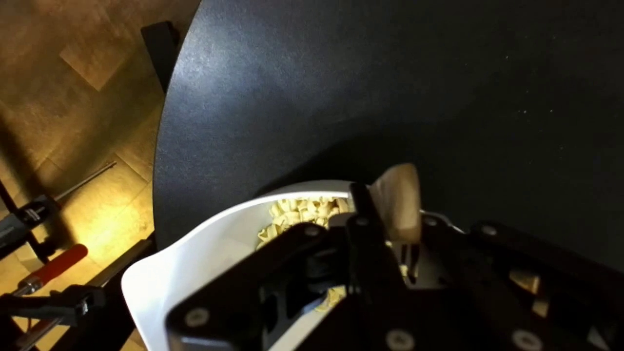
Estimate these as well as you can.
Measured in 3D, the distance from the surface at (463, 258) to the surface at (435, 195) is 30.8 centimeters.
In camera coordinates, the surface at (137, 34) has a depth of 110.8 centimeters.
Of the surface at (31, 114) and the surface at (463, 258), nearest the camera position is the surface at (463, 258).
